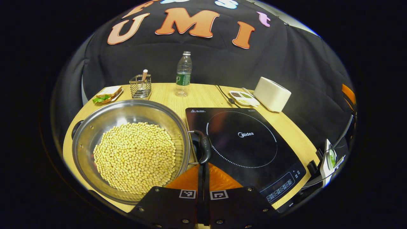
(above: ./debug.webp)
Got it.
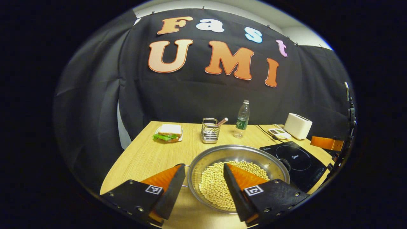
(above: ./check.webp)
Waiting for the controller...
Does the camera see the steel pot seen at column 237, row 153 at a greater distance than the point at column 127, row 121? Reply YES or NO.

NO.

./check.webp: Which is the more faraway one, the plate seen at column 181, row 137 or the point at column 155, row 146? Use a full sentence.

Of the pair the plate seen at column 181, row 137 and the point at column 155, row 146, the one farther out is the plate seen at column 181, row 137.

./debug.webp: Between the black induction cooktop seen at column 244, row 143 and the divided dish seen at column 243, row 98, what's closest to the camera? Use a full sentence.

Weighing the black induction cooktop seen at column 244, row 143 against the divided dish seen at column 243, row 98 for camera distance, the nearer is the black induction cooktop.

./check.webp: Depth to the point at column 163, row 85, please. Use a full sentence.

The point at column 163, row 85 sits 26.5 inches from the camera.

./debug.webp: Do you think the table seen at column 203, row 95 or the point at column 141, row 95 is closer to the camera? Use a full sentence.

Comparing how far the table seen at column 203, row 95 and the point at column 141, row 95 are from the camera, the nearer is the point at column 141, row 95.

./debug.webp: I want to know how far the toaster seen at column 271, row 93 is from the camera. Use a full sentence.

Judging by eye, the toaster seen at column 271, row 93 is 19.1 inches from the camera.

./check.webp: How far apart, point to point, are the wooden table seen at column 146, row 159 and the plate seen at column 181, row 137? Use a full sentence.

The distance from the wooden table seen at column 146, row 159 to the plate seen at column 181, row 137 is 8.5 inches.

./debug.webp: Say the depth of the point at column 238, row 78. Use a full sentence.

The estimated depth of the point at column 238, row 78 from the camera is 30.4 inches.

